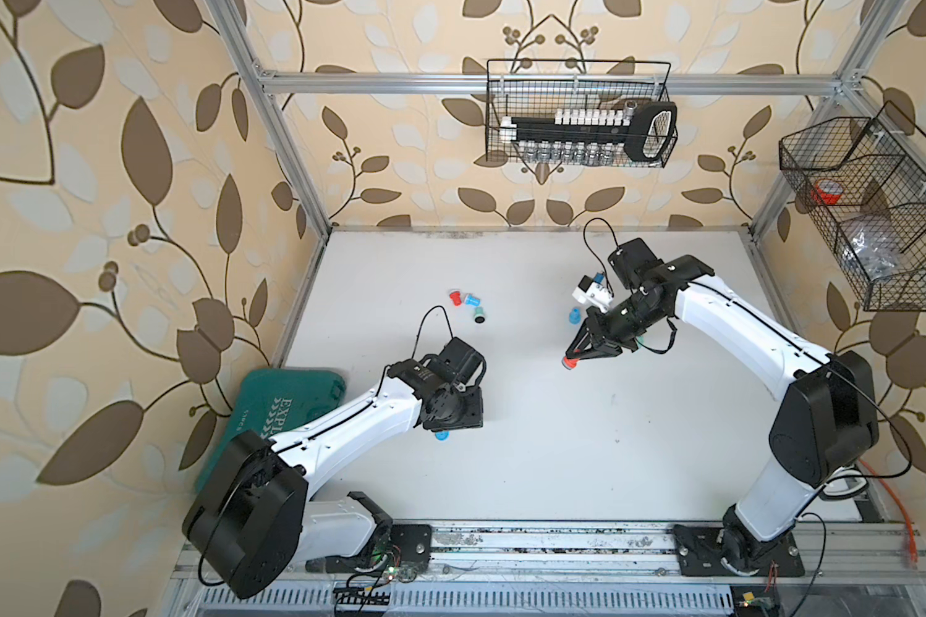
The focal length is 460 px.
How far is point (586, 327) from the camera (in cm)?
76.8
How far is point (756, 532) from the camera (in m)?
0.631
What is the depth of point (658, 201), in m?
1.191
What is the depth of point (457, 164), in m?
1.102
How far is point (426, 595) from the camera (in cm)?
72.0
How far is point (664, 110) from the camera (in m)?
0.820
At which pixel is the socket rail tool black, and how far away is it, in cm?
(648, 129), 84.5 cm
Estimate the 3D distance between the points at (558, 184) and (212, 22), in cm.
76.8
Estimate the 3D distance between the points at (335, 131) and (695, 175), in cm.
86.2
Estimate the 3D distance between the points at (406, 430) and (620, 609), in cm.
46.0
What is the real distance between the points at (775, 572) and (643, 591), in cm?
21.7
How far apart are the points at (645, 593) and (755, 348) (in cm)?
47.2
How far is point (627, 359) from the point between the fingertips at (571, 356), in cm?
9.6
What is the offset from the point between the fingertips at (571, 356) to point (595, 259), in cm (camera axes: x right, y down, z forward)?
4.5, -17.2, 1.4
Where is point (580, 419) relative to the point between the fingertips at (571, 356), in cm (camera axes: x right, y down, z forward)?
3.3, 14.6, 11.1
